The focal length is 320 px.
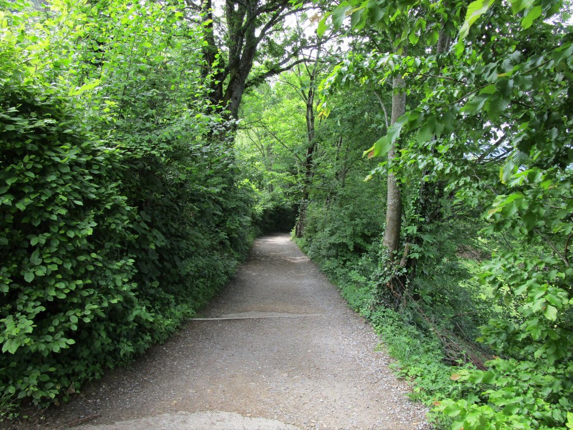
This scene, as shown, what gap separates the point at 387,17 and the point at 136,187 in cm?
425

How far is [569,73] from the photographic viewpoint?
167 cm

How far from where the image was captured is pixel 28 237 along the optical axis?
9.95ft

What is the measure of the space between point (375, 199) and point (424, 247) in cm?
422

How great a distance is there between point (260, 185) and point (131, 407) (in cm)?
989

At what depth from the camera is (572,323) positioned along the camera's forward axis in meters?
2.89

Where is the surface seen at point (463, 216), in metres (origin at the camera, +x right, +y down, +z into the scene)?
(3.72, 0.04, 6.82)

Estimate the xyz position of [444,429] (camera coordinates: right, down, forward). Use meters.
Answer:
(1.52, 2.06, 3.12)

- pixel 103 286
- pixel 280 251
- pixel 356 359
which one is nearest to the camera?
pixel 103 286

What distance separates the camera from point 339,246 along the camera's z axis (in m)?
10.5

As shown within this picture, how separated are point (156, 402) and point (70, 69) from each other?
410 cm

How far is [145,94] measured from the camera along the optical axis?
4730 mm

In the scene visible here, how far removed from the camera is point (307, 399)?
381 cm

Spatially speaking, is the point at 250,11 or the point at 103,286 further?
the point at 250,11

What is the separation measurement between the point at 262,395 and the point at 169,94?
474 centimetres

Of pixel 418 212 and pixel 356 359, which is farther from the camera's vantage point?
pixel 418 212

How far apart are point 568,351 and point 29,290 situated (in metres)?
4.86

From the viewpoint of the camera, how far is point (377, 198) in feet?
33.9

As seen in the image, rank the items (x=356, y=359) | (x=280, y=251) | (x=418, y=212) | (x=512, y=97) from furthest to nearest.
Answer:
(x=280, y=251)
(x=418, y=212)
(x=356, y=359)
(x=512, y=97)

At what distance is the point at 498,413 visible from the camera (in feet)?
8.04

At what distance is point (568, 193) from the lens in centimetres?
272

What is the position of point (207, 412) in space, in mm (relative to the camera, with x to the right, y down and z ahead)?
(-852, 2130, 3486)
